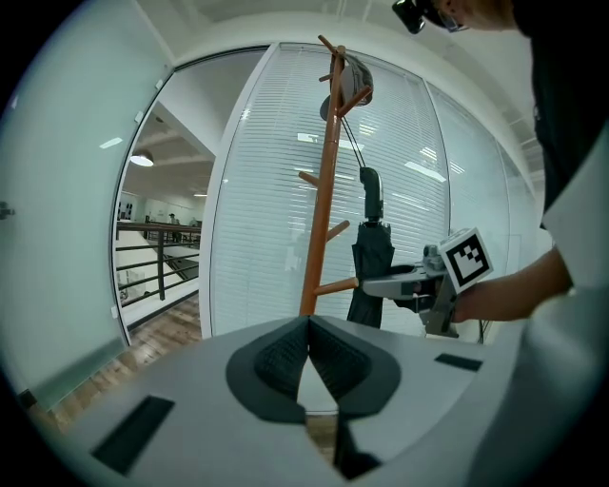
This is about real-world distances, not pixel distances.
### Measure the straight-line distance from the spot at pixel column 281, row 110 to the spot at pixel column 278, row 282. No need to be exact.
Somewhere around 75 cm.

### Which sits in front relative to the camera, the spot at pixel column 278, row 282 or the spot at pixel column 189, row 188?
The spot at pixel column 278, row 282, by the look of it.

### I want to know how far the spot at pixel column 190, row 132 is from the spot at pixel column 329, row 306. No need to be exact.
That's roughly 246 cm.

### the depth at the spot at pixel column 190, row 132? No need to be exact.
It's about 130 cm away.

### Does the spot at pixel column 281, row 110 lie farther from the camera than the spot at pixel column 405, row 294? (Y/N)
Y.

